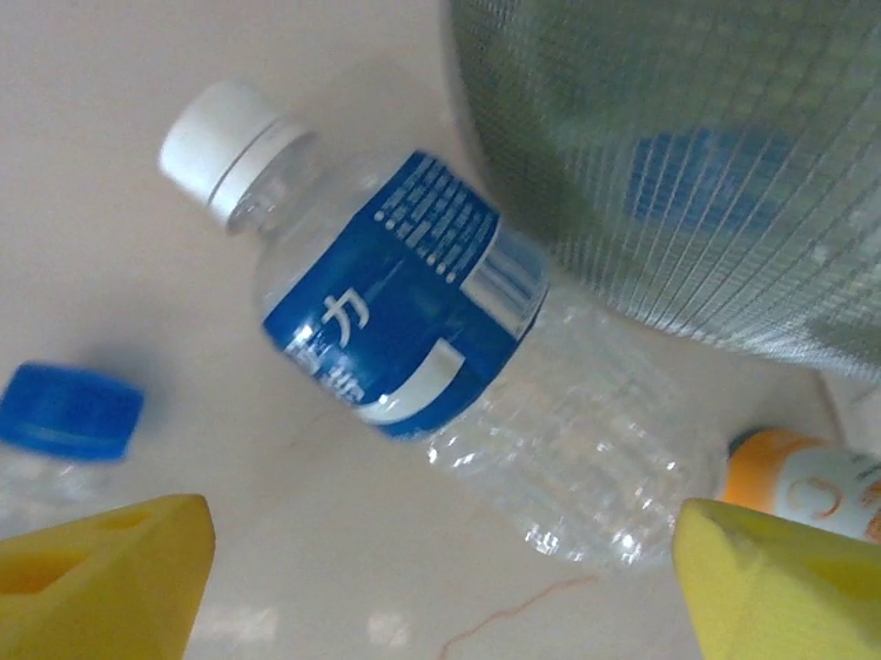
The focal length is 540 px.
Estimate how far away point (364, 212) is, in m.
0.110
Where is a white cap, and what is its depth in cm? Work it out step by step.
Location: (230, 131)
Opposite edges: (185, 191), (265, 98)
Size in pixels = sqrt((265 - 185)^2 + (191 - 98)^2) = 123 px
Real size ≈ 2.8 cm
Distance = focal length * real size / size in pixels = 540 * 2.8 / 123 = 12.3 cm
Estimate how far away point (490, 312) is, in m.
0.115
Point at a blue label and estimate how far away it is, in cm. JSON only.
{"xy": [405, 319], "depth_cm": 11.1}
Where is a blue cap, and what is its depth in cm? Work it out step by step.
Location: (59, 411)
Opposite edges: (58, 457), (79, 369)
Size in pixels = sqrt((79 - 58)^2 + (457 - 369)^2) = 90 px
Real size ≈ 2.2 cm
Distance = focal length * real size / size in pixels = 540 * 2.2 / 90 = 13.2 cm
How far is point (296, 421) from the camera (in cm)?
17.1
